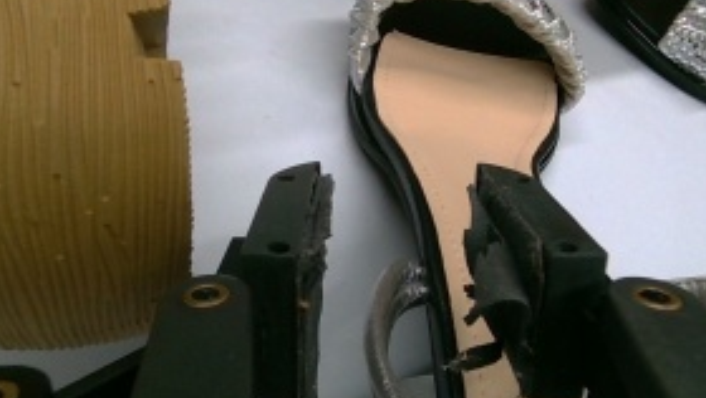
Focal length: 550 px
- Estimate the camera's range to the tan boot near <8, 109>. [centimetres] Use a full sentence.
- From where the picture was taken, the tan boot near <8, 109> is about 7.5 cm away.
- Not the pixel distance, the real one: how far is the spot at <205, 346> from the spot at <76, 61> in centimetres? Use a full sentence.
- A string stretched from the spot at <205, 346> to the spot at <76, 61> would measure 4.7 cm.
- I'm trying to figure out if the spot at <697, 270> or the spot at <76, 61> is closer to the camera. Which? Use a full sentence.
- Out of the spot at <697, 270> and the spot at <76, 61>, closest to the camera is the spot at <76, 61>.
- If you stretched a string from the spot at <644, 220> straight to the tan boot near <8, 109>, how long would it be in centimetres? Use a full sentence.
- The Euclidean distance from the spot at <644, 220> to the tan boot near <8, 109> measures 22.0 cm.
